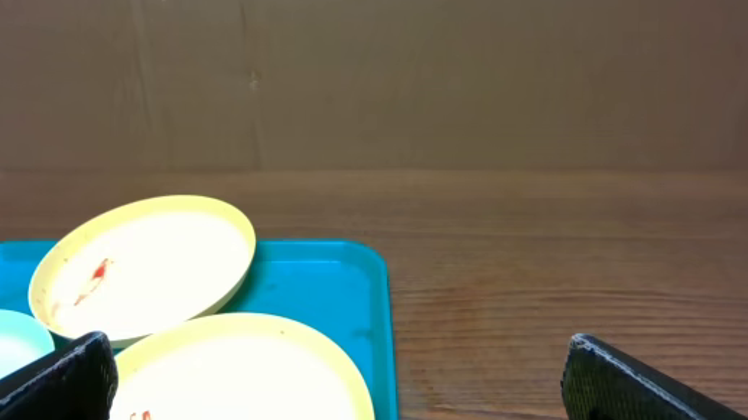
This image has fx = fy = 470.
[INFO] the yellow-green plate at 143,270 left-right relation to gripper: Left
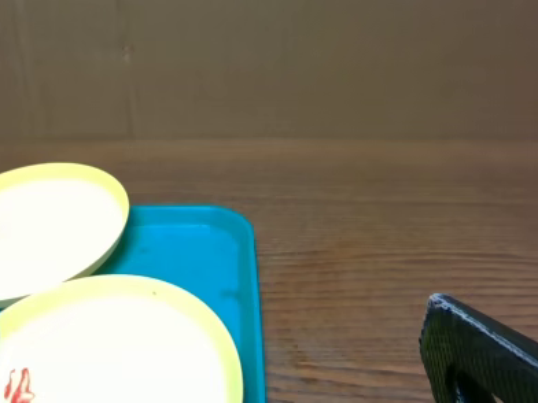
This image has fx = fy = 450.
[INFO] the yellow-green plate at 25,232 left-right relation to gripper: Left
